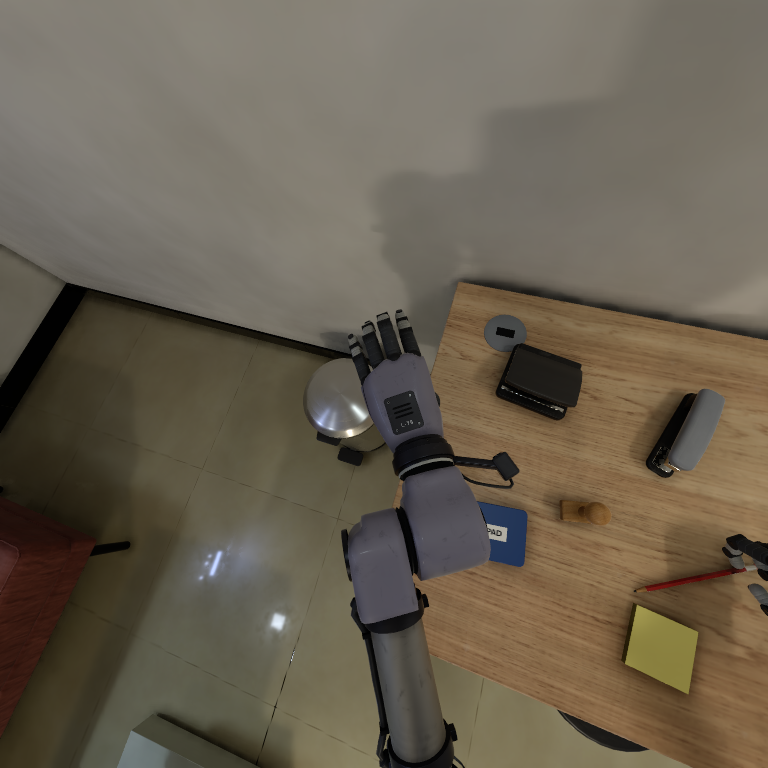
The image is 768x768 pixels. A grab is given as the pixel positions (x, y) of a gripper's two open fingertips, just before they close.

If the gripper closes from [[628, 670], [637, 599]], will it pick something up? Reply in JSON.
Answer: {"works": true}

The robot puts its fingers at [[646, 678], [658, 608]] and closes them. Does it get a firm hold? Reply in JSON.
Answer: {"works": true}

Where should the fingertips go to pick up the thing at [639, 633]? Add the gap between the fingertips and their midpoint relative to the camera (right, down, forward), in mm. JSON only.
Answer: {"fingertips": [[622, 628], [695, 662]], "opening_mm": 90, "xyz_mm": [372, 354, 473]}

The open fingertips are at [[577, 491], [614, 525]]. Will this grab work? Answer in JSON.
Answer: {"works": true}

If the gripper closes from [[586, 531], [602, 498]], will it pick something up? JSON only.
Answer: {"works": true}

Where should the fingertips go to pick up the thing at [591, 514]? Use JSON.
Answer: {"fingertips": [[590, 494], [593, 532]]}

